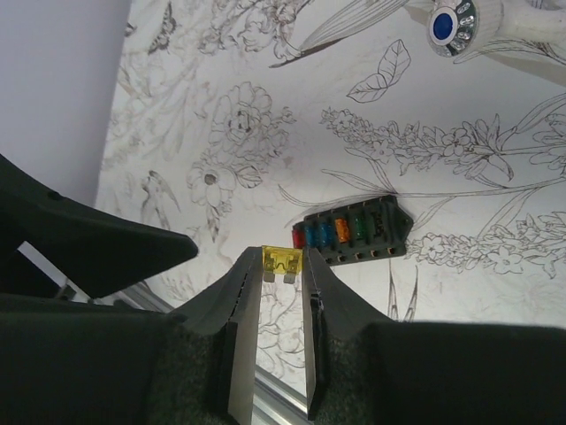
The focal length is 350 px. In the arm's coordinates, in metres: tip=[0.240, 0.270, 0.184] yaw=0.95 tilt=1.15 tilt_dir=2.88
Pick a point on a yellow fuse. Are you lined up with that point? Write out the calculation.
Yellow fuse: pixel (279, 260)
Going straight down, the gripper lands at: (412, 260)
Offset right in the picture ≈ 0.005 m, after correcting for the viewing angle (in raw pixels, the point is left of the landing spot)
Offset up in the picture ≈ -0.002 m
Picture right, in the arm's axes = (cos(yaw), sin(yaw)) = (cos(0.95), sin(0.95)) = (0.582, 0.813)
Picture up, in the arm's axes = (-sin(yaw), cos(yaw)) = (-0.813, 0.582)
Move = offset right × picture right + offset up × picture up = 0.005 × (0.582, 0.813) + (-0.002) × (-0.813, 0.582) = (0.005, 0.003) m
Goal = tip + move = (0.240, 0.270) + (0.005, 0.003) = (0.245, 0.273) m
Distance to move = √(0.005² + 0.003²) = 0.006 m
Lined up (within 0.02 m)? 0.006 < 0.02, so yes
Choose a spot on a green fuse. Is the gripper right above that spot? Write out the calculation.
Green fuse: pixel (360, 223)
Going straight down, the gripper lands at: (412, 260)
Offset right in the picture ≈ -0.029 m
Offset up in the picture ≈ 0.030 m
Picture right, in the arm's axes = (cos(yaw), sin(yaw)) = (cos(0.95), sin(0.95)) = (0.582, 0.813)
Picture up, in the arm's axes = (-sin(yaw), cos(yaw)) = (-0.813, 0.582)
Move = offset right × picture right + offset up × picture up = -0.029 × (0.582, 0.813) + 0.030 × (-0.813, 0.582) = (-0.041, -0.006) m
Goal = tip + move = (0.240, 0.270) + (-0.041, -0.006) = (0.199, 0.264) m
Distance to move = √((-0.041)² + (-0.006)²) = 0.041 m
Lined up (within 0.02 m)? 0.041 ≥ 0.02, so no
